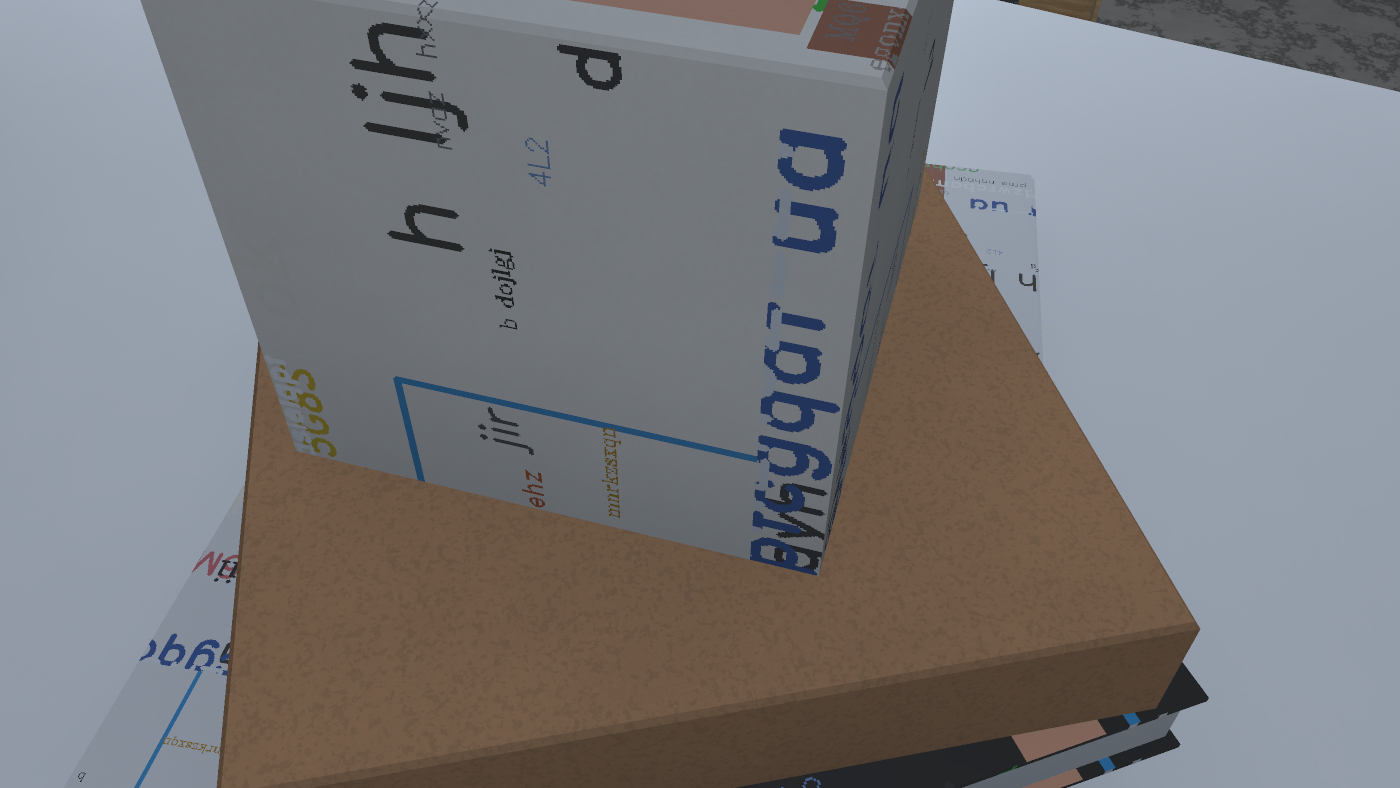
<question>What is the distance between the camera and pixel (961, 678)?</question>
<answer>15.6 cm.</answer>
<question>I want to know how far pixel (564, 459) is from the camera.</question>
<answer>16.1 cm.</answer>
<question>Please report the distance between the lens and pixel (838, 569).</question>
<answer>16.5 cm.</answer>
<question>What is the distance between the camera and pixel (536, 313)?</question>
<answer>14.3 cm.</answer>
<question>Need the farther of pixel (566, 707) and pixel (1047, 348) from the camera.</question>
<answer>Pixel (1047, 348).</answer>
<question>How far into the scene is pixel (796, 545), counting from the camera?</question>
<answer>16.0 cm.</answer>
